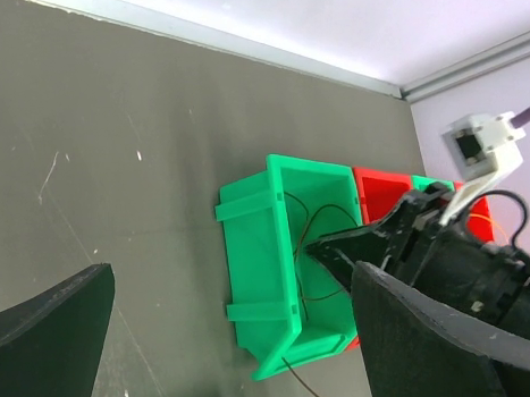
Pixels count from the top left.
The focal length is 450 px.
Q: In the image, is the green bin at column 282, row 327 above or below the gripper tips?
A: Below
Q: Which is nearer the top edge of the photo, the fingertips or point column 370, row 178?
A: Point column 370, row 178
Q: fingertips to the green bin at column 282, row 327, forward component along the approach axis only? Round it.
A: Around 0.08 m
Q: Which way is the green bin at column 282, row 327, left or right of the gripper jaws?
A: Right
